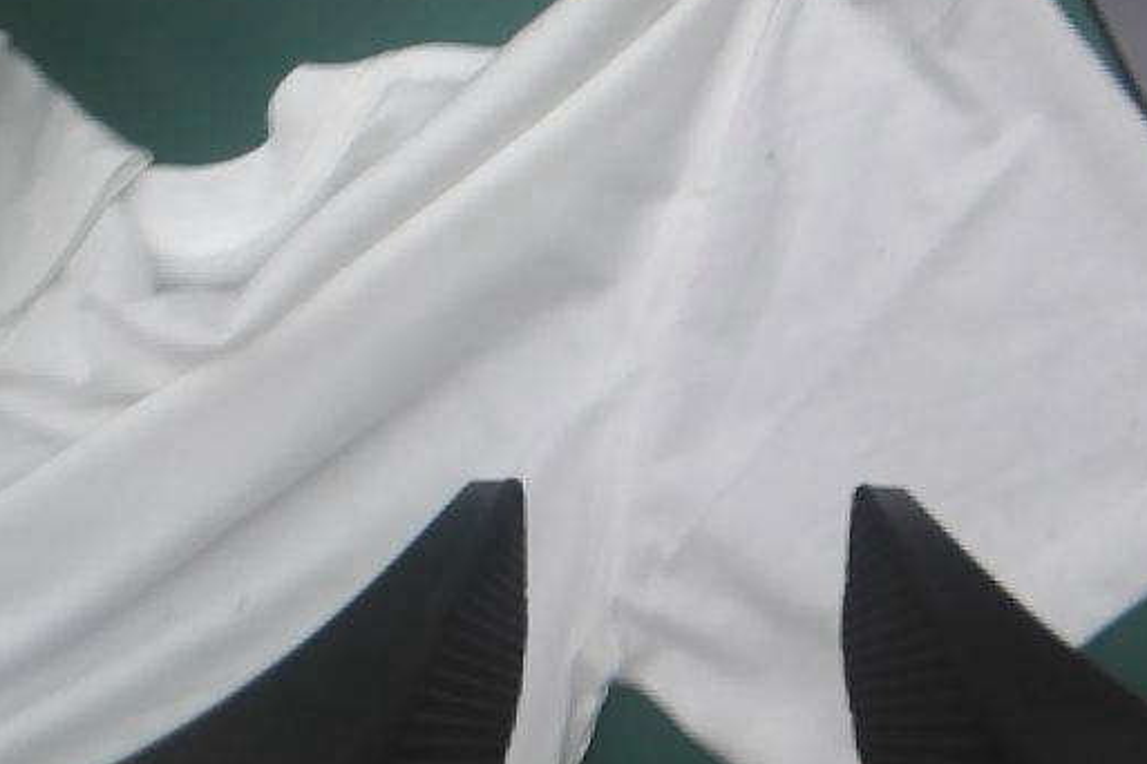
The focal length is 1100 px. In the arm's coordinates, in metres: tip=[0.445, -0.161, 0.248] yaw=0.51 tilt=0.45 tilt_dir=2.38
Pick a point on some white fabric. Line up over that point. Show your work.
White fabric: pixel (797, 217)
Where the gripper would land: (762, 438)
Error right in the image ≈ 0.008 m
Error up in the image ≈ 0.059 m
Image right, in the arm's axes = (cos(yaw), sin(yaw)) = (cos(0.51), sin(0.51)) = (0.873, 0.488)
Image up, in the arm's axes = (-sin(yaw), cos(yaw)) = (-0.488, 0.873)
Move = error right * image right + error up * image up = 0.008 * (0.873, 0.488) + 0.059 * (-0.488, 0.873) = (-0.022, 0.055) m
Goal = tip + move = (0.445, -0.161) + (-0.022, 0.055) = (0.423, -0.106) m
Length of the move = sqrt((-0.022)^2 + 0.055^2) = 0.059 m
Lined up before the move (within 0.02 m)? 0.059 >= 0.02, so no
